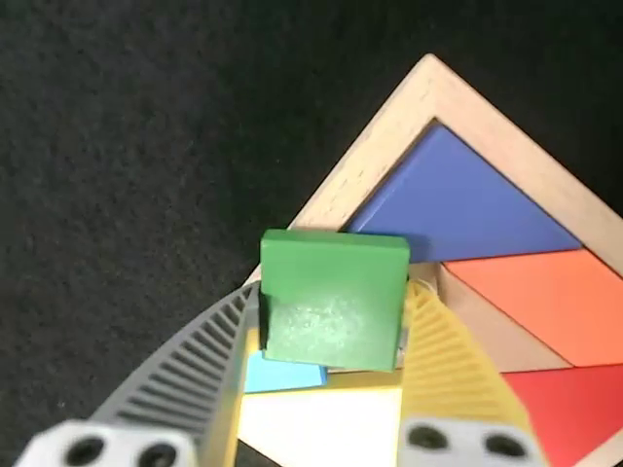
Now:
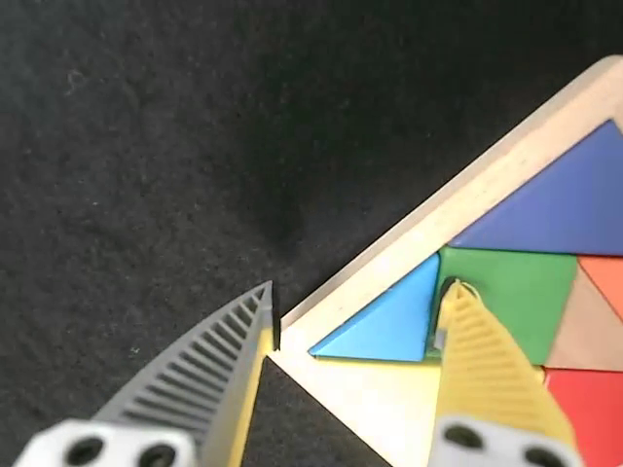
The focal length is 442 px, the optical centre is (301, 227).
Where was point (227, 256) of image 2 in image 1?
[113, 305]
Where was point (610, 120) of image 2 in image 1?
[435, 118]
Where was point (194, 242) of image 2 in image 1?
[80, 296]
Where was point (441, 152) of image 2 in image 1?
[284, 177]
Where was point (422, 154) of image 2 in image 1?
[267, 182]
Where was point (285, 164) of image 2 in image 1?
[143, 212]
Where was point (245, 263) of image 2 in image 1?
[131, 309]
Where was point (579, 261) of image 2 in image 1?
[447, 267]
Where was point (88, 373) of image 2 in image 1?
[21, 430]
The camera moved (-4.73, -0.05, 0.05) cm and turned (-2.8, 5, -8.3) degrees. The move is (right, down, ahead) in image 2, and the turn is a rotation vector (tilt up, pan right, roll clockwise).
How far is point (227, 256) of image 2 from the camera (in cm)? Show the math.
Same point in image 1: (113, 305)
Lens distortion: small
Without the rotation = (113, 305) rotated by (2.8, -5, 8.3) degrees = (59, 254)
Disparity in x = 59 - 227 = -168 px
Pixels from centre = 59 - 301 = -242 px
Depth = (focal length * move right - pixels from centre * move ahead) / disparity = (442 * (-4.73) - (-242) * 0.05) / (-168) = (-2090.66 - (-12.1)) / (-168) = -2078.56 / (-168) = 12.4 cm
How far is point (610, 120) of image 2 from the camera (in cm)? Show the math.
Same point in image 1: (435, 118)
Lens distortion: small
Without the rotation = (435, 118) rotated by (2.8, -5, 8.3) degrees = (411, 115)
Disparity in x = 411 - 610 = -199 px
Pixels from centre = 411 - 301 = 110 px
Depth = (focal length * move right - pixels from centre * move ahead) / disparity = (442 * (-4.73) - 110 * 0.05) / (-199) = (-2090.66 - 5.5) / (-199) = -2096.16 / (-199) = 10.5 cm
